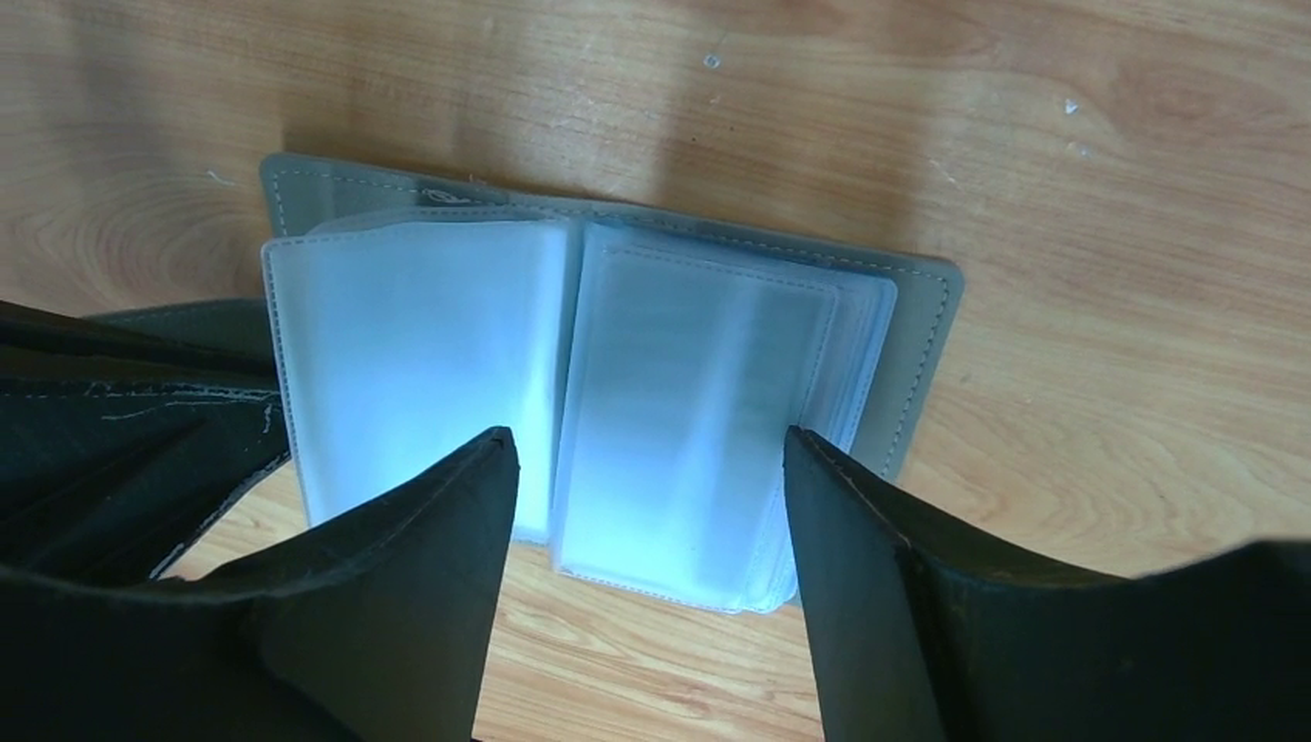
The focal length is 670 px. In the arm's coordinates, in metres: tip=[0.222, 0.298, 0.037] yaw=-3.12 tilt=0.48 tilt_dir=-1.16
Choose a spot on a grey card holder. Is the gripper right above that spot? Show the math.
Grey card holder: at (653, 333)
Spot straight below the gripper: (630, 430)
Gap right in the image ≈ 0.006 m
Gap up in the image ≈ 0.025 m
Image right, in the arm's axes = (cos(yaw), sin(yaw)) = (cos(-3.12), sin(-3.12)) = (-1.000, -0.022)
Image up, in the arm's axes = (-sin(yaw), cos(yaw)) = (0.022, -1.000)
Move = gap right · image right + gap up · image up = 0.006 · (-1.000, -0.022) + 0.025 · (0.022, -1.000) = (-0.005, -0.025) m
New position = tip + move = (0.222, 0.298) + (-0.005, -0.025) = (0.217, 0.273) m
Distance to move = √((-0.005)² + (-0.025)²) = 0.025 m
Lined up (within 0.02 m)? 0.025 ≥ 0.02, so no
